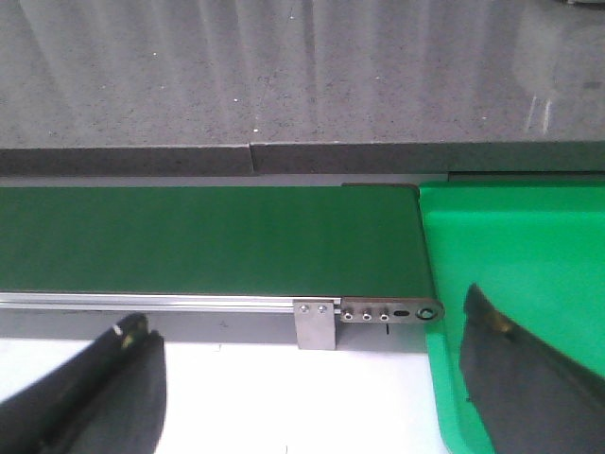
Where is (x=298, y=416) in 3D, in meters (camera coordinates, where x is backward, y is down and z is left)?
(-0.375, 0.161, 0.001)

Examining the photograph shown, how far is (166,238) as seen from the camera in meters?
0.439

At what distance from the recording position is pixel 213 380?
15.91 inches

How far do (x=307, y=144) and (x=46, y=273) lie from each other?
28.4cm

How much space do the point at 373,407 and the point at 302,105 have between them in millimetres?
364

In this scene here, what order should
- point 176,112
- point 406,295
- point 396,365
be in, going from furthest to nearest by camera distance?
point 176,112
point 396,365
point 406,295

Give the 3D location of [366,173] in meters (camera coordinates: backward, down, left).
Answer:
(-0.529, -0.048, -0.076)

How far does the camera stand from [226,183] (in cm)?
55.3

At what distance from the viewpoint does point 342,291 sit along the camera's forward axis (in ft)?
1.243

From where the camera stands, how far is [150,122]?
0.573m

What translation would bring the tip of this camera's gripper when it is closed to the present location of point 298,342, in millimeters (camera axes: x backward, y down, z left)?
(-300, 81, 4)

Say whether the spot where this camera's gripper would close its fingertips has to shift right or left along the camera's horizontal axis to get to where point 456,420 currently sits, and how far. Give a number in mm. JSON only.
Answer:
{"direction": "right", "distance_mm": 109}

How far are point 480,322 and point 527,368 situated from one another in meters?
0.018

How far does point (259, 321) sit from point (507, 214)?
30.9 cm

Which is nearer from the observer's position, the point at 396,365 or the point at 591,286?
the point at 396,365

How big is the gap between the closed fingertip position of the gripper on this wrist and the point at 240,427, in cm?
29.3

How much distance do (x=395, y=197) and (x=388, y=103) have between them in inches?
6.36

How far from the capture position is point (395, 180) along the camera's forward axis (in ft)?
1.754

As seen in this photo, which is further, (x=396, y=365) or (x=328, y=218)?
(x=328, y=218)

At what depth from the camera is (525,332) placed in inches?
3.68

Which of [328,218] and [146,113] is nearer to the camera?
[328,218]

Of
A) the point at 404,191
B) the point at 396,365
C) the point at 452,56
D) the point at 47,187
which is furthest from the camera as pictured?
the point at 452,56

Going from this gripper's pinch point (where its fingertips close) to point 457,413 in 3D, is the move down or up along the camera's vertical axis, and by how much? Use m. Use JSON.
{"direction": "down", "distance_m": 0.111}

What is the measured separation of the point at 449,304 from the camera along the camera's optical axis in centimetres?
44.9

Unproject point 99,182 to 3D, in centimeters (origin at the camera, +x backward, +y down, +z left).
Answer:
(-56.3, -4.1, 24.0)

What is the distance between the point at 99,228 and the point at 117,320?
0.301 feet

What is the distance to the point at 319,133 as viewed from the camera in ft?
1.732
